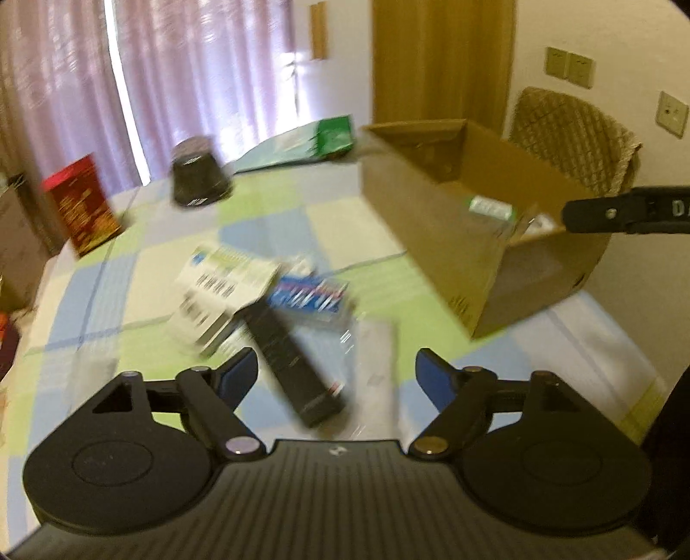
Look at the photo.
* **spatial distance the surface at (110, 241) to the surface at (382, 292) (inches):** 19.2
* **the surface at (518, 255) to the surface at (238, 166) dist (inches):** 23.5
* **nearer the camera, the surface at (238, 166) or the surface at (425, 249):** surface at (425, 249)
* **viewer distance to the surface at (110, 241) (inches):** 19.0
